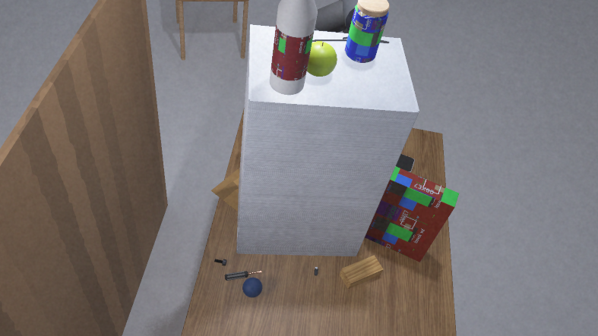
Please report the distance between the lens and the jar at (367,28). Report lengths in feet. -> ~3.8 ft.
Which of the surface at (346,268) and the surface at (356,67) is the camera farther from? -> The surface at (346,268).
the depth at the ball at (252,287) in feet? -> ~4.8 ft.
need distance the block at (361,271) to the ball at (252,287)
Report lengths in feet. -> ~1.1 ft.
Is the surface at (400,245) further away from the camera than the surface at (384,87)? Reply YES or NO. -> YES.
what is distance of the block at (361,271) to the camera
Report lengths in feet. -> ~5.1 ft.
What depth does the camera see the surface at (250,36) at in feet? -> ~4.0 ft.
How far away from the viewer does the box at (411,214) sit in feet? -> ~4.9 ft.
